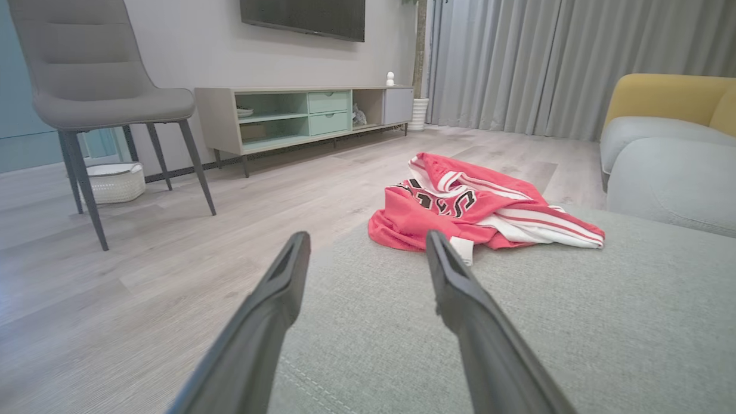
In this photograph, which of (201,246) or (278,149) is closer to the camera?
(201,246)

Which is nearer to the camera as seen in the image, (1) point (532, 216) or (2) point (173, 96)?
(1) point (532, 216)

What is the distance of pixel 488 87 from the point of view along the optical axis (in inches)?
140.48

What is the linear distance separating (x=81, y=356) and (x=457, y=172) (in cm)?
88.1

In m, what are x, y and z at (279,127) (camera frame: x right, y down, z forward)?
(-0.657, -0.592, 2.175)

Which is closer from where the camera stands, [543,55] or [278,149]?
[278,149]

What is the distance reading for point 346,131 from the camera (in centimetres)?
237.6

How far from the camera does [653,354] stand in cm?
19.5

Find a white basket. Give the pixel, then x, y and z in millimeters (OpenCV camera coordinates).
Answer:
[113, 181], at (-1229, -123, 1361)

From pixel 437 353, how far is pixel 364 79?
304.1cm

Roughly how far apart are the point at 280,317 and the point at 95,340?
893 mm

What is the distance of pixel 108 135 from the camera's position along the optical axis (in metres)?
1.636

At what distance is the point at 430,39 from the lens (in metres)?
3.788

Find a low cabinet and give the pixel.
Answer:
(300, 115)

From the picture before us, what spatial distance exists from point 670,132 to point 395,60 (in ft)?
8.258

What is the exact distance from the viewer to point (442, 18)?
363.6 centimetres

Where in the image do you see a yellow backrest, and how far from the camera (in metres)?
(664, 97), 2.083 metres

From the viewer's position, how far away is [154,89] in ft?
4.224

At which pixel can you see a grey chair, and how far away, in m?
[92, 79], 1.090 m

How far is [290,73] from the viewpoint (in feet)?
7.323

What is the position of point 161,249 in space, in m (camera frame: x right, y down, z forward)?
(-0.740, 0.151, 1.021)
